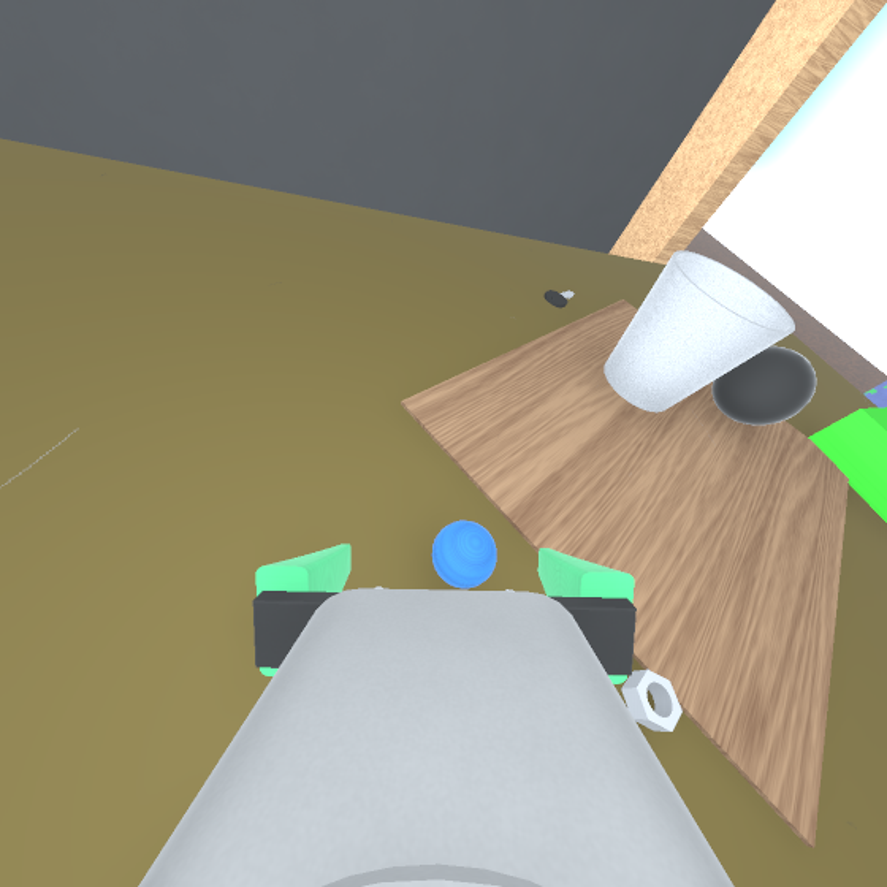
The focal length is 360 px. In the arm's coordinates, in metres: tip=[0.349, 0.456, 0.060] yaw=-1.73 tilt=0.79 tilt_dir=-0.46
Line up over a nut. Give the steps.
Nut: at (659, 697)
Where the gripper would land if lowered vertically: (426, 579)
Offset right in the image ≈ 0.110 m
Offset up in the image ≈ -0.042 m
Image right, in the arm's axes = (cos(yaw), sin(yaw)) = (cos(-1.73), sin(-1.73)) = (-0.159, -0.987)
Image up, in the arm's axes = (-sin(yaw), cos(yaw)) = (0.987, -0.159)
Move = offset right * image right + offset up * image up = 0.110 * (-0.159, -0.987) + (-0.042) * (0.987, -0.159) = (-0.059, -0.102) m
New position = tip + move = (0.349, 0.456) + (-0.059, -0.102) = (0.290, 0.354) m
Length of the move = sqrt((-0.059)^2 + (-0.102)^2) = 0.118 m
Lined up to begin with (within 0.02 m)? 0.118 >= 0.02, so no
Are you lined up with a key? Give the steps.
Key: at (558, 298)
Where the gripper would land if lowered vertically: (426, 579)
Offset right in the image ≈ 0.125 m
Offset up in the image ≈ 0.289 m
Image right, in the arm's axes = (cos(yaw), sin(yaw)) = (cos(-1.73), sin(-1.73)) = (-0.159, -0.987)
Image up, in the arm's axes = (-sin(yaw), cos(yaw)) = (0.987, -0.159)
Move = offset right * image right + offset up * image up = 0.125 * (-0.159, -0.987) + 0.289 * (0.987, -0.159) = (0.265, -0.169) m
New position = tip + move = (0.349, 0.456) + (0.265, -0.169) = (0.614, 0.287) m
Length of the move = sqrt(0.265^2 + (-0.169)^2) = 0.314 m
Lined up (within 0.02 m)? 0.314 >= 0.02, so no
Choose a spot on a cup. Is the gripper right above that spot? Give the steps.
Cup: at (692, 331)
Where the gripper would land if lowered vertically: (426, 579)
Offset right in the image ≈ 0.153 m
Offset up in the image ≈ 0.152 m
Image right, in the arm's axes = (cos(yaw), sin(yaw)) = (cos(-1.73), sin(-1.73)) = (-0.159, -0.987)
Image up, in the arm's axes = (-sin(yaw), cos(yaw)) = (0.987, -0.159)
Move = offset right * image right + offset up * image up = 0.153 * (-0.159, -0.987) + 0.152 * (0.987, -0.159) = (0.126, -0.175) m
New position = tip + move = (0.349, 0.456) + (0.126, -0.175) = (0.475, 0.281) m
Length of the move = sqrt(0.126^2 + (-0.175)^2) = 0.216 m
Lined up (within 0.02 m)? 0.216 >= 0.02, so no
